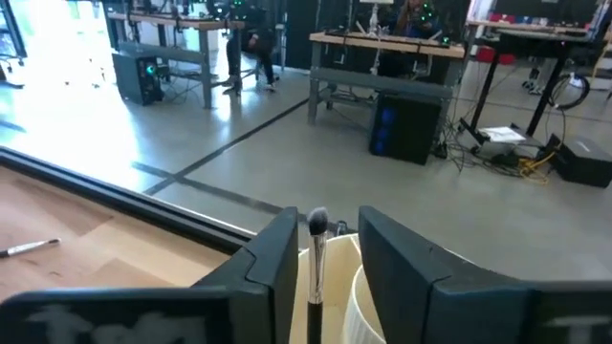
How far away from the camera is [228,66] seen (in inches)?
140.93

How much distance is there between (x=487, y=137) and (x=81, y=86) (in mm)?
4301

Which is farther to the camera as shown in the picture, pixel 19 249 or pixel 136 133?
pixel 136 133

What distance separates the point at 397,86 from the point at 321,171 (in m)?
0.927

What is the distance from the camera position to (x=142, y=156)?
224.2cm

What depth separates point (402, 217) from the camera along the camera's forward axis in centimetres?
180.4

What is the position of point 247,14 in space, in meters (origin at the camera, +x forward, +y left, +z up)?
(3.445, 0.635, 1.713)

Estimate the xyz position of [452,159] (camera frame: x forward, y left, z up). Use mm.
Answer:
(2532, -1214, 78)

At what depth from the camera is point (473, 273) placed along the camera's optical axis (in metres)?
0.063

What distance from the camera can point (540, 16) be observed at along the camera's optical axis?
2.332 metres

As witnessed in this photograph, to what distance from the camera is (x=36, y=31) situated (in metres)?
3.875

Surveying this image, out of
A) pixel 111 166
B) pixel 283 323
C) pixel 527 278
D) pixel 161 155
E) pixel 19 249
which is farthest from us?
pixel 161 155

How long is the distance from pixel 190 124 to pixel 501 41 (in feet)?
8.689

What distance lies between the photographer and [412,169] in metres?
2.336

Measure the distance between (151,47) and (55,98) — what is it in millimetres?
1117

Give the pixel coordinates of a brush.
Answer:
(317,258)

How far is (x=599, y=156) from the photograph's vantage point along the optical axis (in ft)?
7.468

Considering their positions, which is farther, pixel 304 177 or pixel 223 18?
pixel 223 18
